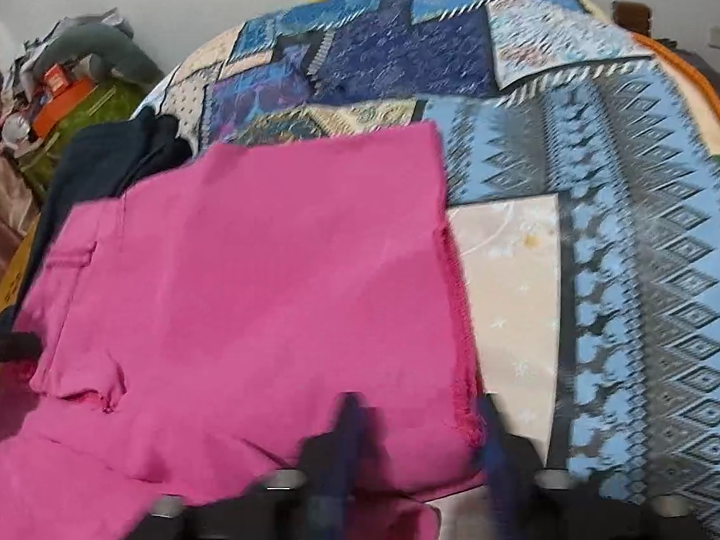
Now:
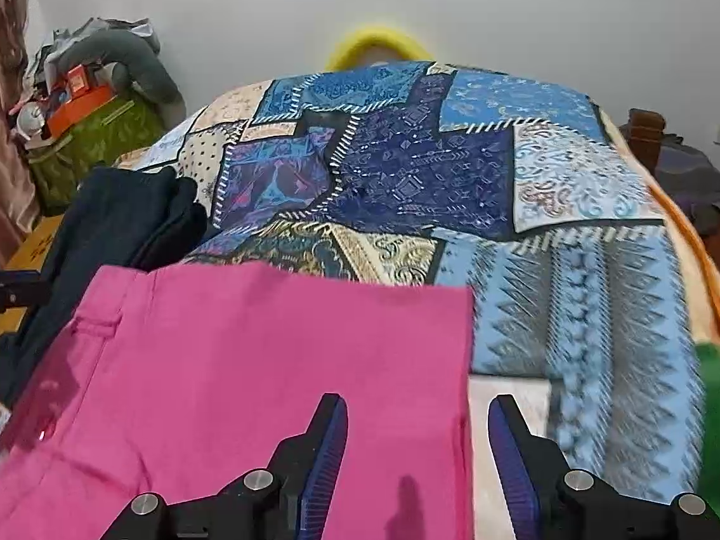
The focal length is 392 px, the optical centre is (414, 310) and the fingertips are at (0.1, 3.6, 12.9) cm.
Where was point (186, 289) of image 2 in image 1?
[155, 198]
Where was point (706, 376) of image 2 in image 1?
out of view
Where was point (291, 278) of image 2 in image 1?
[253, 149]
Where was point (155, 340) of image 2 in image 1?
[128, 254]
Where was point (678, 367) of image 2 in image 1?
[700, 173]
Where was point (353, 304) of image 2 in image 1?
[320, 157]
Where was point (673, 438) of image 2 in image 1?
[712, 242]
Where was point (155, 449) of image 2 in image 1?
[132, 356]
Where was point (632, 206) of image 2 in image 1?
[617, 47]
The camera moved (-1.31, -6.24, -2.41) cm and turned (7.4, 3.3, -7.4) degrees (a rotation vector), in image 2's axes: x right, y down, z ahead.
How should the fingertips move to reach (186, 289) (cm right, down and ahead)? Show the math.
In image 1: (155, 198)
Lens distortion: too large to triangulate
Depth by eye ~ 25.4 cm
Right of the camera ~ -16.8 cm
Down from the camera ~ -1.5 cm
From the fingertips = (right, down, depth) - fingertips = (-16.8, -1.5, 25.4) - (0.1, 3.6, 12.9) = (-16.9, -5.1, 12.5) cm
Between the fingers? no
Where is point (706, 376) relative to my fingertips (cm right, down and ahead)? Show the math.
In image 1: out of view, so can't triangulate
Depth by eye ~ 17.5 cm
Right of the camera ~ 16.6 cm
Down from the camera ~ 3.8 cm
From the fingertips = (right, down, depth) - fingertips = (16.6, 3.8, 17.5) - (0.1, 3.6, 12.9) = (16.5, 0.2, 4.6) cm
Between the fingers? no
